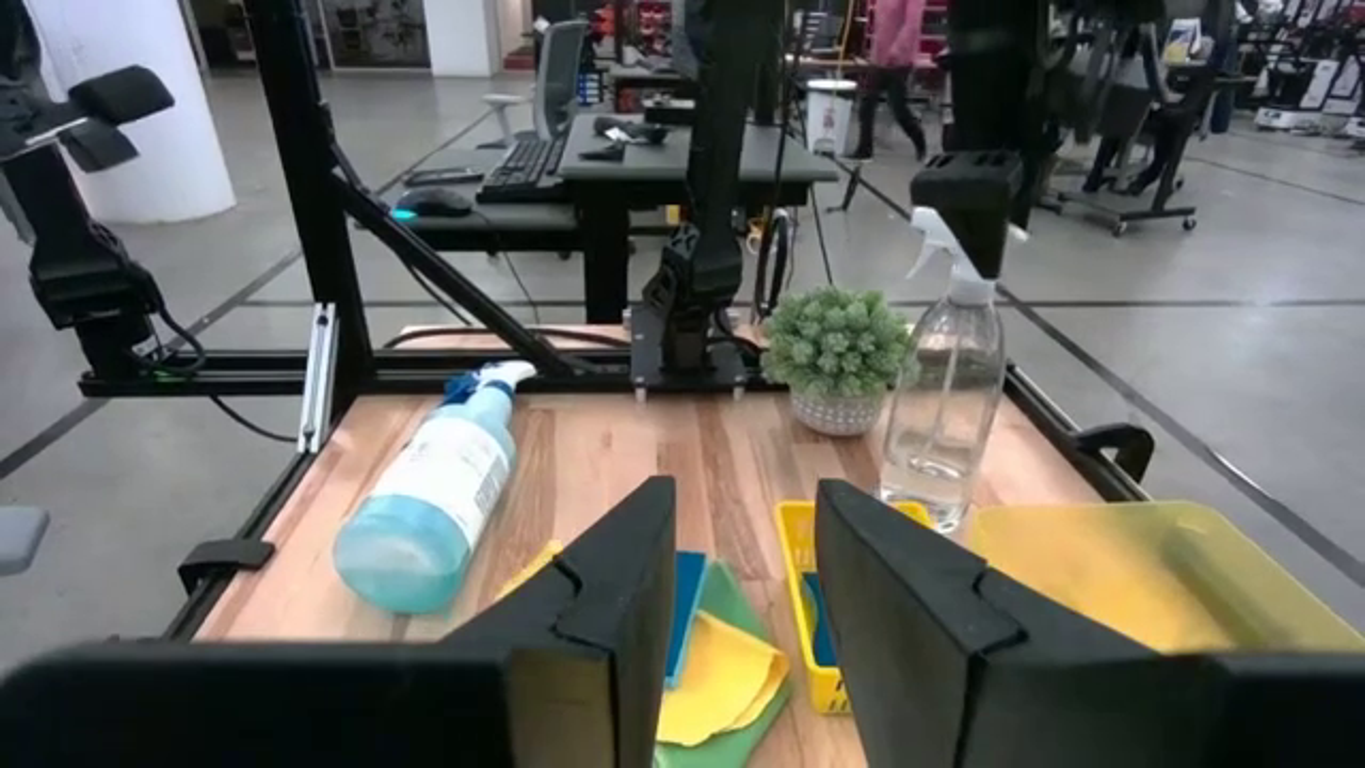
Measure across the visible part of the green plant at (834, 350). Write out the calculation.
Physical size ≈ 10.2 cm
Endpoints: (832, 393), (839, 289)
Size in pixels = √((839 − 832)² + (393 − 289)²) = 104 px
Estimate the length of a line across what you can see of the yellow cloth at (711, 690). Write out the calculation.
Physical size ≈ 5.4 cm
Endpoints: (680, 675), (758, 714)
Size in pixels = √((758 − 680)² + (714 − 675)²) = 87 px
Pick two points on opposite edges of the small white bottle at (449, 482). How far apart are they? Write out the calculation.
Physical size ≈ 7.8 cm
Endpoints: (398, 459), (495, 504)
Size in pixels = √((495 − 398)² + (504 − 459)²) = 107 px
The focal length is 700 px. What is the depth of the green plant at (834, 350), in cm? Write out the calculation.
Depth = focal length × physical size ÷ size in pixels = 700 × 10.2 ÷ 104 = 68.7 cm
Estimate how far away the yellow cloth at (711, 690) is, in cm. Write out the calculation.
Depth = focal length × physical size ÷ size in pixels = 700 × 5.4 ÷ 87 = 43.4 cm
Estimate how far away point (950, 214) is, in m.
0.41
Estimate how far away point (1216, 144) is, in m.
6.10
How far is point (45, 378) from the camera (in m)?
2.50
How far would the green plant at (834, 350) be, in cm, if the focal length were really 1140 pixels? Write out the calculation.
Depth = focal length × physical size ÷ size in pixels = 1140 × 10.2 ÷ 104 = 111.8 cm
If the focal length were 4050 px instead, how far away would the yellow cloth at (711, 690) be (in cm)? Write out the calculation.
Depth = focal length × physical size ÷ size in pixels = 4050 × 5.4 ÷ 87 = 251.4 cm
